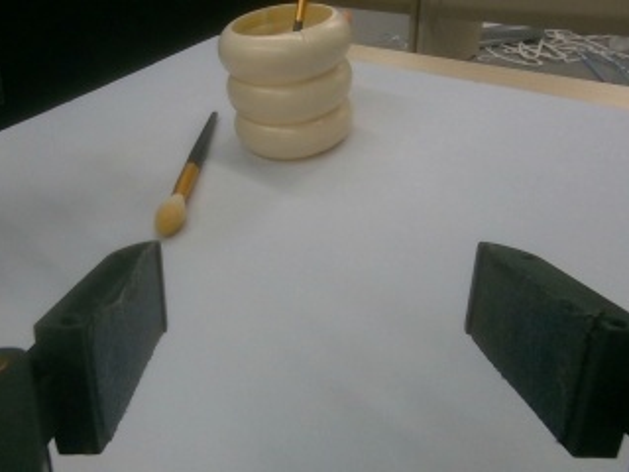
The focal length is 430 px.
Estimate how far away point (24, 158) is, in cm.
41.5
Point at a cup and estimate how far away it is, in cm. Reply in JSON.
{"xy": [287, 65], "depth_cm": 29.5}
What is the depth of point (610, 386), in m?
0.065
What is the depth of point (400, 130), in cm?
36.7
